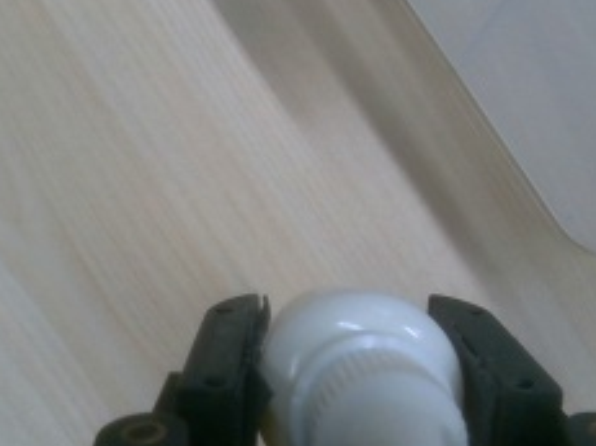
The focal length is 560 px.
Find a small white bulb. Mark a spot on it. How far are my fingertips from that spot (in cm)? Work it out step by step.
Where the fingertips would meet: at (334, 334), depth ≈ 11.2 cm
Small white bulb: at (365, 400), depth ≈ 7.0 cm
Ahead = object depth - fingertip depth = 7.0 - 11.2 = -4.2 cm
Right of the fingertips ≈ 0.0 cm
Down from the fingertips ≈ 0.6 cm
Straight-line distance = √(ahead² + right² + down²) = √((-4.2)² + 0.0² + 0.6²) = 4.2 cm
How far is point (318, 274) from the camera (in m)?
0.195
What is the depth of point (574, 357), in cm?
20.1
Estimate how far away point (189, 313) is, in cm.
19.3
